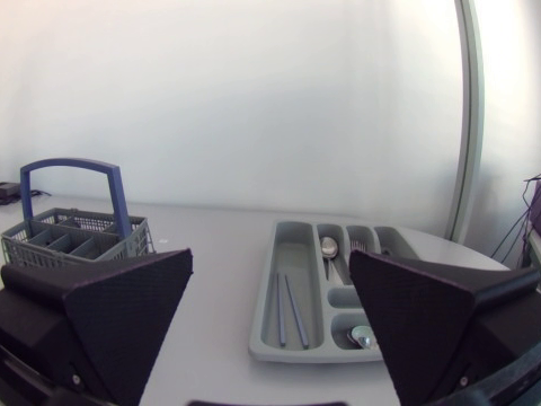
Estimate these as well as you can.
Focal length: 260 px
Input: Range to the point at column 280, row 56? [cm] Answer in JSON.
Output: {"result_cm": 69.4}
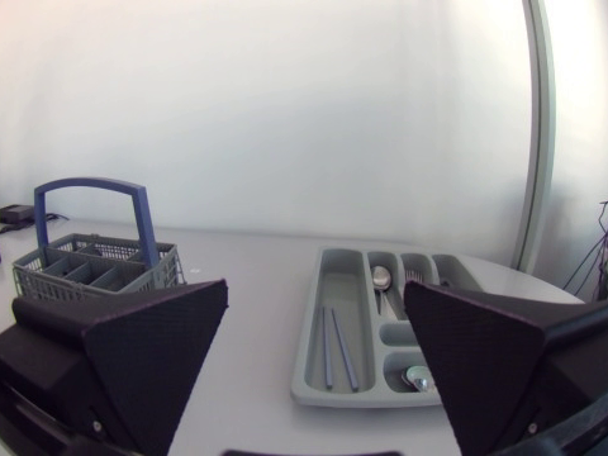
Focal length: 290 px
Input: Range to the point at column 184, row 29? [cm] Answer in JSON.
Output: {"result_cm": 66.8}
